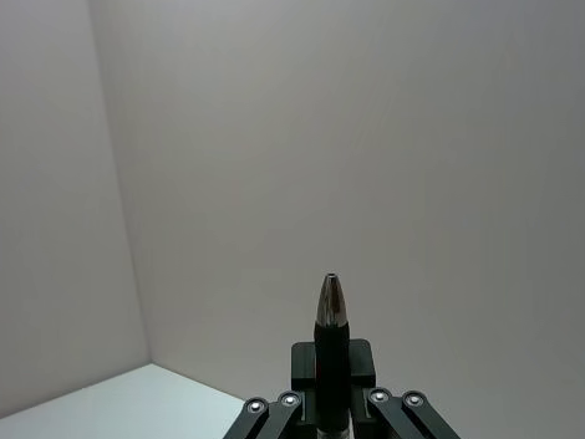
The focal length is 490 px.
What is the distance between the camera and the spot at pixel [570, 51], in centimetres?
31.3 centimetres
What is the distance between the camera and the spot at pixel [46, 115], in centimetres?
81.8 centimetres
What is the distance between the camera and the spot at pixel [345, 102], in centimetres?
46.8 centimetres
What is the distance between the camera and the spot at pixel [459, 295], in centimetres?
41.1 centimetres
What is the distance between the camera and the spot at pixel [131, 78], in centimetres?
80.0 centimetres
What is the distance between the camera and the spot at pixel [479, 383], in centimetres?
41.1 centimetres
